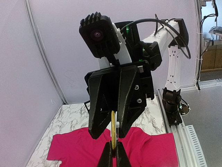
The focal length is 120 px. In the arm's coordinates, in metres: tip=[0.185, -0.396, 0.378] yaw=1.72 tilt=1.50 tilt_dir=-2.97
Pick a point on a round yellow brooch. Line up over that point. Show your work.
Round yellow brooch: pixel (113, 130)
Spot straight below the gripper: (114, 146)
Gap right in the picture ≈ 0.004 m
Gap up in the picture ≈ 0.004 m
Picture right, in the arm's axes = (cos(yaw), sin(yaw)) = (cos(1.72), sin(1.72)) = (-0.149, 0.989)
Picture up, in the arm's axes = (-sin(yaw), cos(yaw)) = (-0.989, -0.149)
Move = gap right × picture right + gap up × picture up = 0.004 × (-0.149, 0.989) + 0.004 × (-0.989, -0.149) = (-0.005, 0.003) m
Goal = tip + move = (0.185, -0.396) + (-0.005, 0.003) = (0.180, -0.393) m
Length of the move = √((-0.005)² + 0.003²) = 0.006 m
Lined up already (within 0.02 m)? 0.006 < 0.02, so yes
